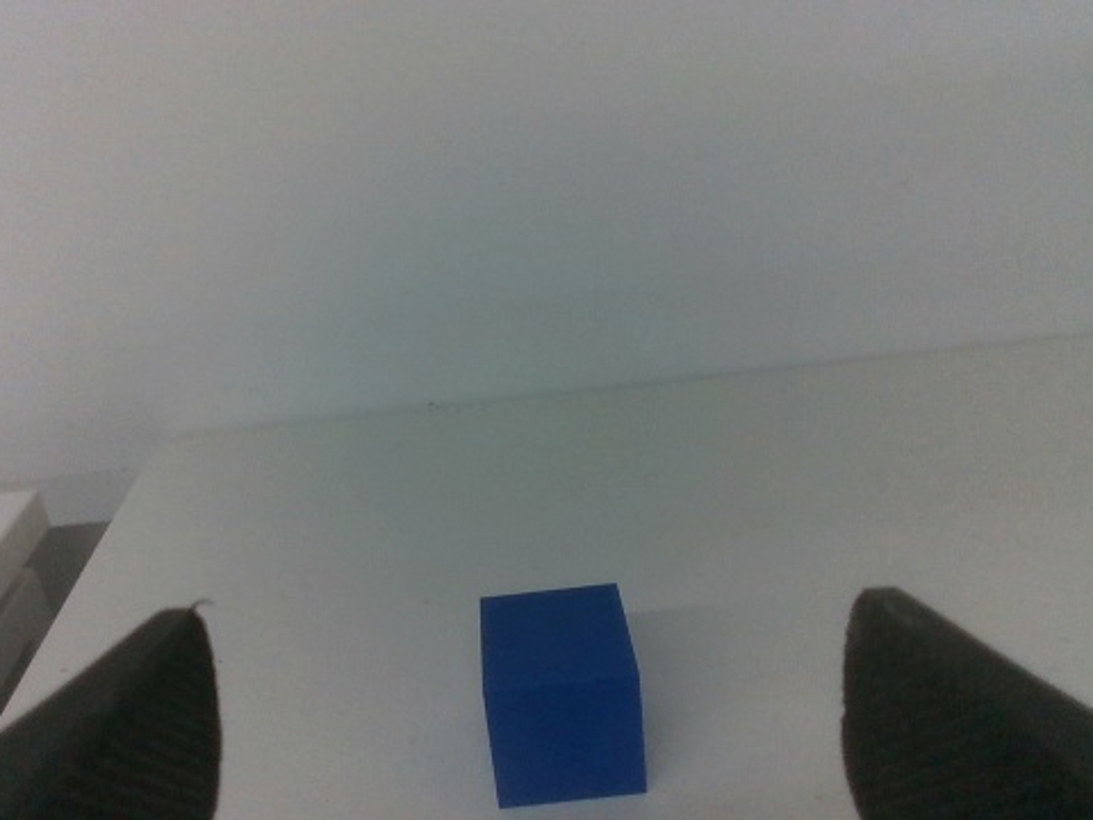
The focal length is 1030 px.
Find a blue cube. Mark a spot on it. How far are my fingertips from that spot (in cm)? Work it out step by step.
Where the fingertips would meet: at (540, 663), depth: about 11.9 cm
Blue cube: at (559, 663), depth: about 32.5 cm
Forward = object depth - fingertip depth = 32.5 - 11.9 = 20.6 cm
Right of the fingertips: about 1.2 cm
Down from the fingertips: about 5.0 cm
Total distance = sqrt(forward^2 + right^2 + down^2) = sqrt(20.6^2 + 1.2^2 + 5.0^2) = 21.2 cm
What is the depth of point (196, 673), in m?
0.11
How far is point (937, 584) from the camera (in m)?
0.43
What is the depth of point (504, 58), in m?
0.56
